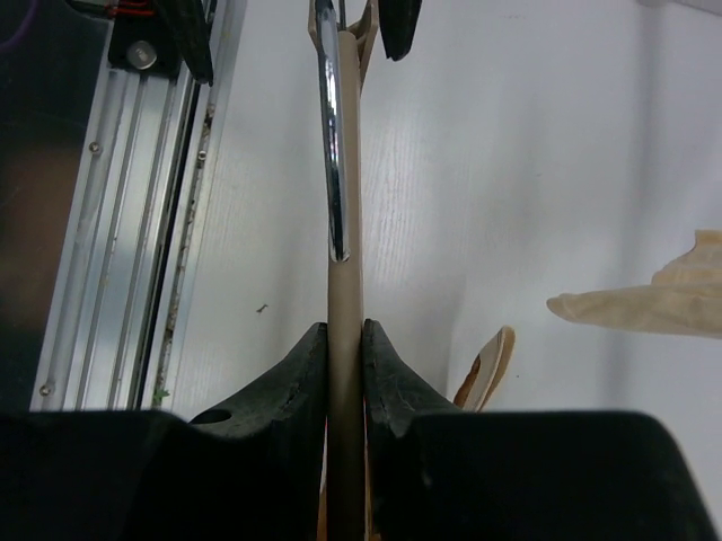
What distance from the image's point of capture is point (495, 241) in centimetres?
46.9

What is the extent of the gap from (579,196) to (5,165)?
1.948 feet

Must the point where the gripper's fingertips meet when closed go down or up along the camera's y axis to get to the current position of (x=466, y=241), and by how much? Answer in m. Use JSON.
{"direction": "up", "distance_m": 0.053}

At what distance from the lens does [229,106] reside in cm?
46.3

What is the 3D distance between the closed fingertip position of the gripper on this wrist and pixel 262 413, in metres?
0.074

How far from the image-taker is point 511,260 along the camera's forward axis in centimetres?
46.8

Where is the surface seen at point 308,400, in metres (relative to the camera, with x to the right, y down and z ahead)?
(-0.011, 0.025, 0.087)

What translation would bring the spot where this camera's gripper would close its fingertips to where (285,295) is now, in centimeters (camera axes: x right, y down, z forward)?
(-7.3, 0.3, 30.1)

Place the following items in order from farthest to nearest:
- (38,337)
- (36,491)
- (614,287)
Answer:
(614,287)
(38,337)
(36,491)

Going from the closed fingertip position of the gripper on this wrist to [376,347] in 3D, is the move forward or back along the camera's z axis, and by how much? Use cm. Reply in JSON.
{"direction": "back", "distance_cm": 3.4}

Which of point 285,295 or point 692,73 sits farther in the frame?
point 692,73

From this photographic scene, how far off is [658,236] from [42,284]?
64.2 centimetres

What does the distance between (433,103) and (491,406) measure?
1.064 ft

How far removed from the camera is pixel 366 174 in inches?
18.31

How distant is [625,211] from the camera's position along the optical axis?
481mm

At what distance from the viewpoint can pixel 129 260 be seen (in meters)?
0.443

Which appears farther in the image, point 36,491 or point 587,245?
point 587,245

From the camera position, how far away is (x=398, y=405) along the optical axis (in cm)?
7.9

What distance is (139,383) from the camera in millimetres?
437

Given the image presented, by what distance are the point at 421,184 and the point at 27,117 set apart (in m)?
0.406

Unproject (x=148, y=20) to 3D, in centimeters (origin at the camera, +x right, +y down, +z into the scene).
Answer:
(-22.1, -26.1, 45.3)

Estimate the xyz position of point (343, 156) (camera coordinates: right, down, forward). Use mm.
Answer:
(-7, -40, 152)

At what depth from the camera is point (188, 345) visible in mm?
441

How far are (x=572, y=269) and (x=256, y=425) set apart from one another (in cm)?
47.1

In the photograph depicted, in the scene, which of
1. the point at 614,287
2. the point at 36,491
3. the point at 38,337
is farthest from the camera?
the point at 614,287

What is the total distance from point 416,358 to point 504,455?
1.411 feet
